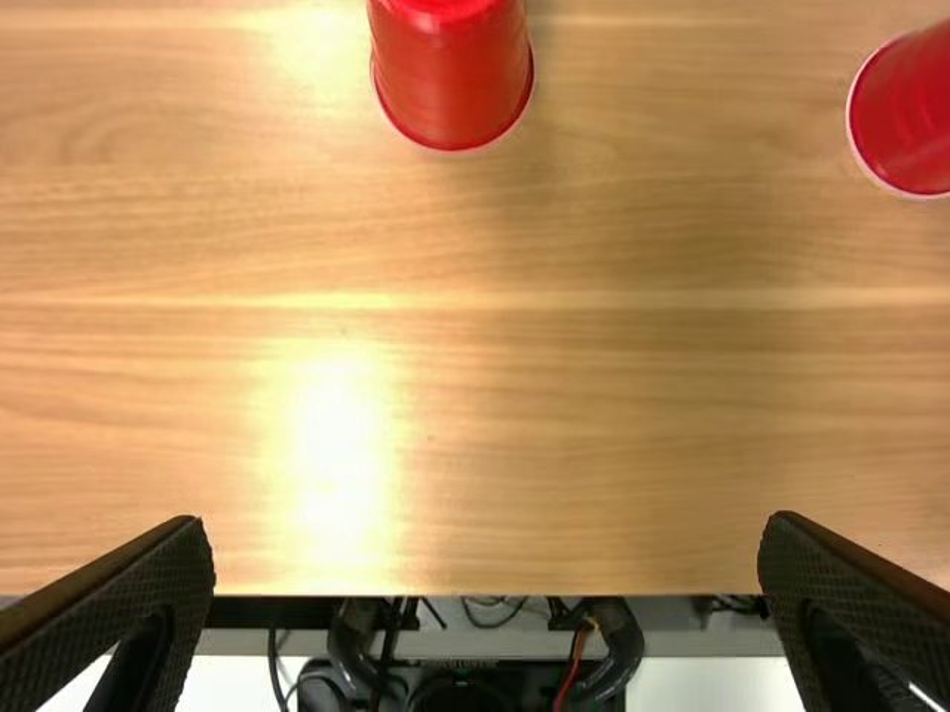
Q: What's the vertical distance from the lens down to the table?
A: 0.345 meters
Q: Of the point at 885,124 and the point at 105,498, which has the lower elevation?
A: the point at 105,498
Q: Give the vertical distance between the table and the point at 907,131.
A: 0.029 meters
